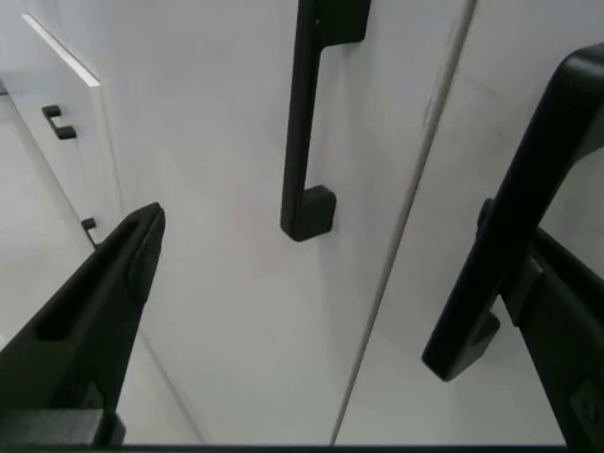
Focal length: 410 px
Looking at point 30,101 and point 526,400, what sits nearer the lens is point 526,400.
Looking at point 273,350 and point 123,336, what sits nearer the lens is point 123,336.
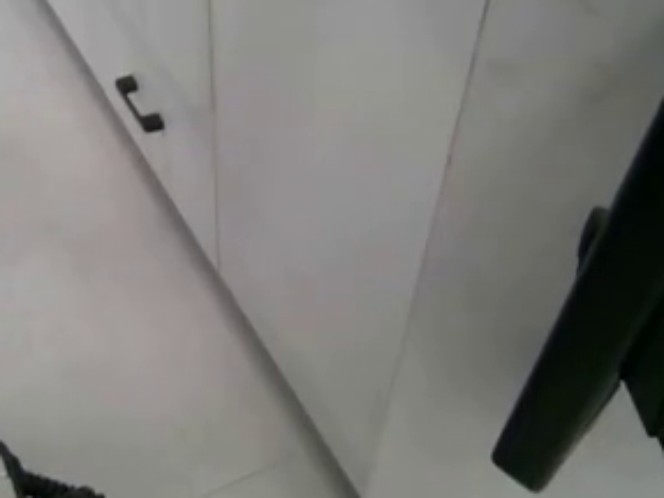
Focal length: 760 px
Looking at point 431,119 and point 190,251, what sits nearer the lens is point 431,119.
Looking at point 79,462 and point 167,216, what sits nearer the lens is point 79,462.
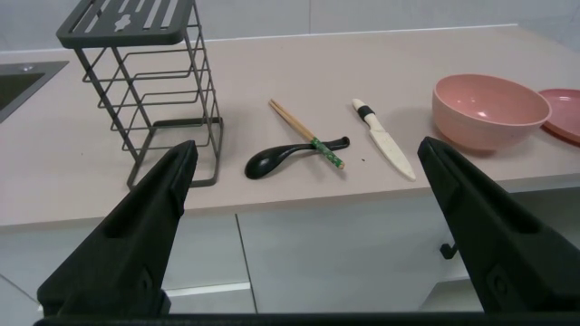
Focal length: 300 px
Looking at point 326,96 and point 499,140, what sits nearer the lens is point 499,140.
Looking at point 93,270 and point 280,71, what sits nearer the lens is point 93,270.
